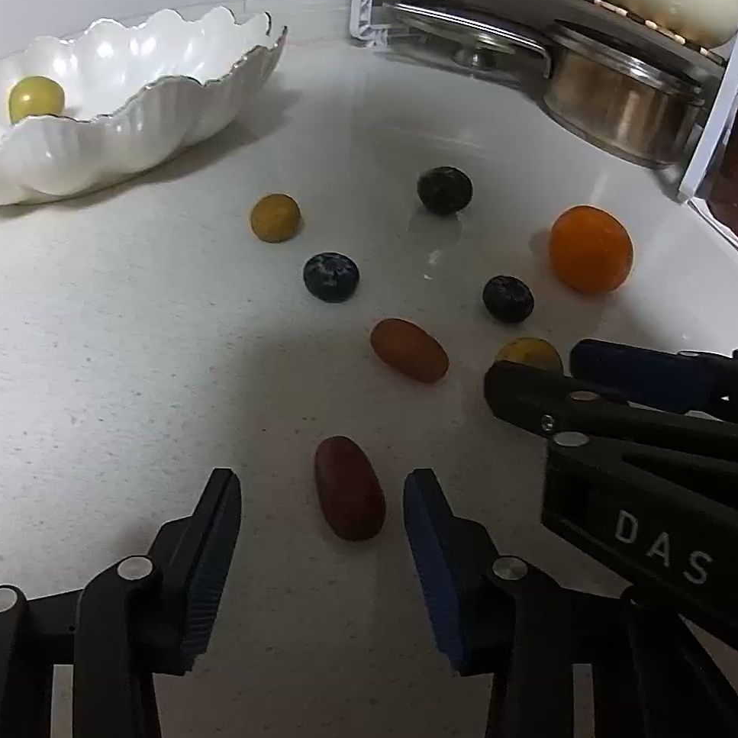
Estimate the camera's range to the small yellow fruit at pixel (275, 217). [centimetres] Tell me briefly.
Looks like 20.2 cm.
Not the length, the width: how wide is the small yellow fruit at pixel (275, 217) (centimetres)? Tell me briefly.
About 2.4 cm.
Of the two, the dark red oval tomato at pixel (349, 488) and the yellow round fruit at pixel (529, 351), which one is farther back? Tell me briefly.
The yellow round fruit, by depth.
What's farther from the viewpoint: the white scalloped bowl or the orange-brown oval tomato at pixel (409, 351)? Answer in a sentence.
The white scalloped bowl is further.
how wide would u say the orange-brown oval tomato at pixel (409, 351) is
[centimetres] Answer in a sentence.
I'd put it at 1.8 cm.
Give the true size of the orange-brown oval tomato at pixel (409, 351) along its longest axis. [centimetres] Tell me briefly.
around 3.0 cm
